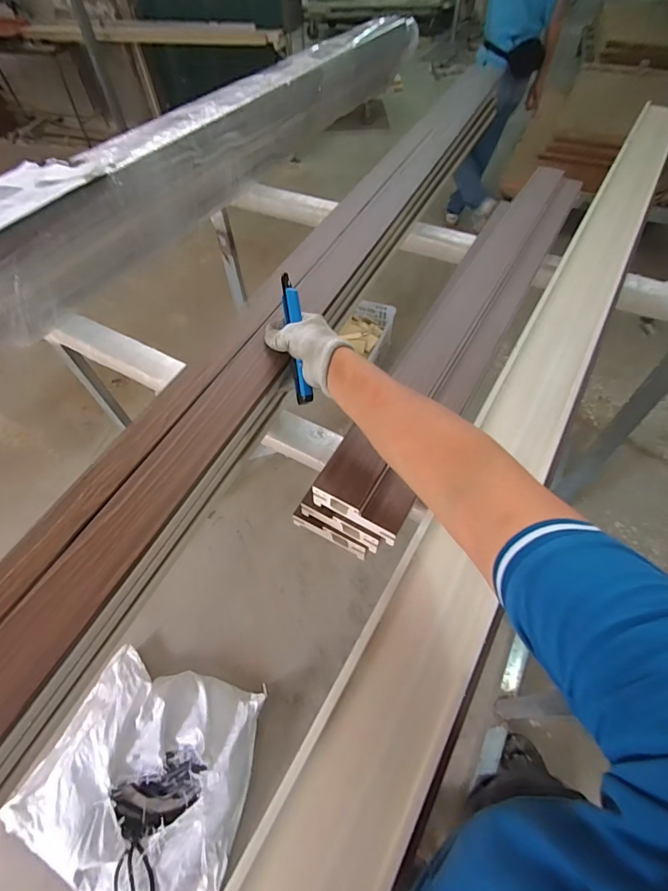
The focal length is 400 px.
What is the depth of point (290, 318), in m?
0.48
